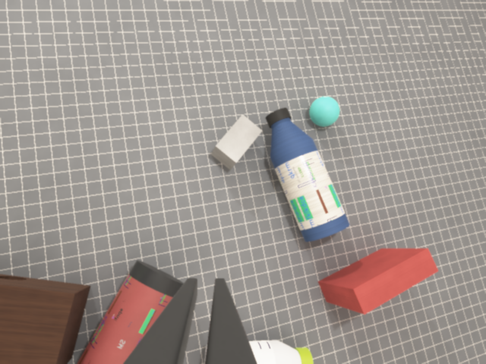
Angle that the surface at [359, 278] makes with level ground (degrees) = 90
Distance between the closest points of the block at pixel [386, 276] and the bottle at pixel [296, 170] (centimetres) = 5
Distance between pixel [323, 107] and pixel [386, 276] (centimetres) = 22
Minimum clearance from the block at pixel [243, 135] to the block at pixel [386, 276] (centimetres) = 18
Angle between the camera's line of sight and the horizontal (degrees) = 72
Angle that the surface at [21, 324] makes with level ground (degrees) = 0
